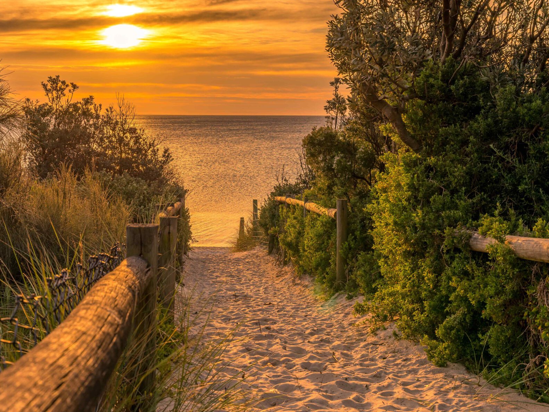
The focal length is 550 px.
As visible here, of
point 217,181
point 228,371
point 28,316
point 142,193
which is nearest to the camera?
point 28,316

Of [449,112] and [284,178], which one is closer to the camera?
[449,112]

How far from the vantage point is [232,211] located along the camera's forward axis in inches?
1238

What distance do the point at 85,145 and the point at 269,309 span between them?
9.36 m

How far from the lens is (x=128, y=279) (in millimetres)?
3033

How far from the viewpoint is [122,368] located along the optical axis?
3.21 metres

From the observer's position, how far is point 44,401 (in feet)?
4.58

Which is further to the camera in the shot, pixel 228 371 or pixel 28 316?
pixel 228 371

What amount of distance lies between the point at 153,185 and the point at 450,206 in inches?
405

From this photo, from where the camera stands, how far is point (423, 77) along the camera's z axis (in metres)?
6.86

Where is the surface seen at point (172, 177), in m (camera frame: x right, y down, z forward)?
(-3.20, -0.89, 17.08)

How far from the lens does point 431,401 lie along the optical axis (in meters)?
5.28

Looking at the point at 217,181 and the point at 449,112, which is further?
the point at 217,181

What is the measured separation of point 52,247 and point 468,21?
7.03 meters

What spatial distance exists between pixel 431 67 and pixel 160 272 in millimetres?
4343

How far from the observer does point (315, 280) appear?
35.0 ft

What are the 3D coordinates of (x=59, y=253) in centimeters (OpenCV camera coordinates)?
(-294, 65, 739)

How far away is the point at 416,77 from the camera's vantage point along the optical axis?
7.25 m

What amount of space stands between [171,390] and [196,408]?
0.29m

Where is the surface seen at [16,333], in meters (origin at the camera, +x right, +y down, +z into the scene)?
(-1.21, 0.60, 2.53)

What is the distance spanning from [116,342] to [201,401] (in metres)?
1.91

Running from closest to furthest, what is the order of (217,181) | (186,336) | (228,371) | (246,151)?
(186,336), (228,371), (217,181), (246,151)

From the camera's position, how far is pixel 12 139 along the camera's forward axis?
7.61 meters
